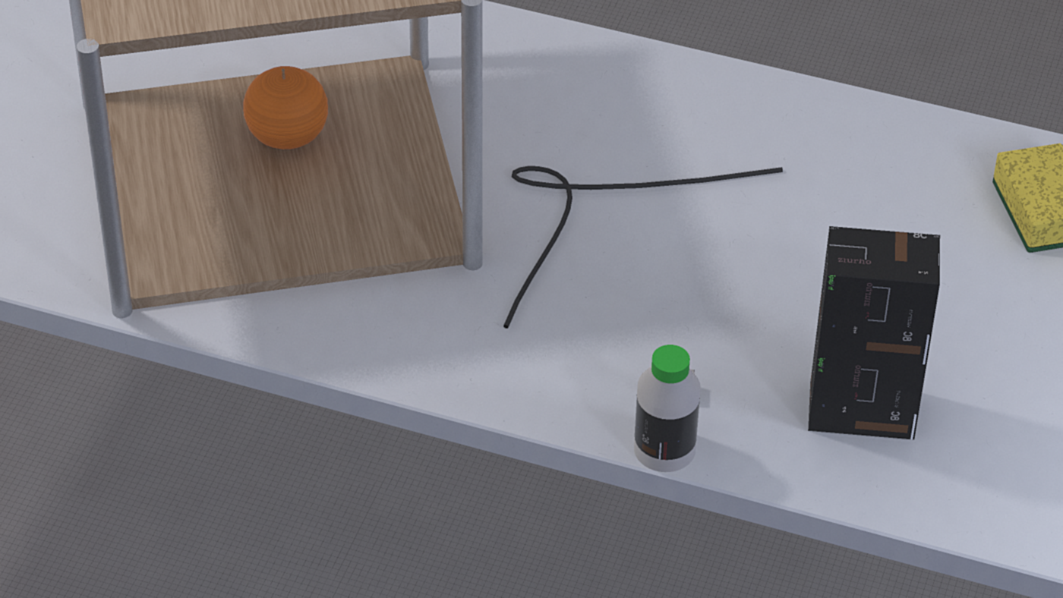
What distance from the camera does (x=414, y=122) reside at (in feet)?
8.419

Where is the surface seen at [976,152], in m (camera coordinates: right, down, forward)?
(0.400, -0.132, 2.567)

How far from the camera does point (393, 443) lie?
11.057ft

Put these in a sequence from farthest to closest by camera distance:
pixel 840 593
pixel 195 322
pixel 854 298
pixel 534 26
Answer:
pixel 840 593
pixel 534 26
pixel 195 322
pixel 854 298

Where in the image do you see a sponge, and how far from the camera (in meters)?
(1033, 193), 2.477 meters

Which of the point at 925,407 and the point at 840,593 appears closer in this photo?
the point at 925,407

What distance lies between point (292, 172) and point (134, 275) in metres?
0.181

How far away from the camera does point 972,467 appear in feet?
7.562

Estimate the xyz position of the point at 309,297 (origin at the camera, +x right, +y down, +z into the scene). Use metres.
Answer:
(-0.189, -0.002, 2.430)

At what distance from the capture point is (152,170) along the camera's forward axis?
2.518m

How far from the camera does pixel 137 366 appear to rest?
345.1 cm

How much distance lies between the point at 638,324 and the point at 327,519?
96.3cm

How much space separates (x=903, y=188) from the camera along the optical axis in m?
2.532

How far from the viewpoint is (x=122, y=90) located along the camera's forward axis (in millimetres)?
2611

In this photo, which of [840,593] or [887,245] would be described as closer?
[887,245]

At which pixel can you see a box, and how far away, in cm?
[873,332], 223.9 cm

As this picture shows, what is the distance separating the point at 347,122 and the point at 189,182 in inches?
6.19

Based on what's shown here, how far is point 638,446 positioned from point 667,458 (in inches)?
1.03

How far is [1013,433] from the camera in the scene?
91.78 inches
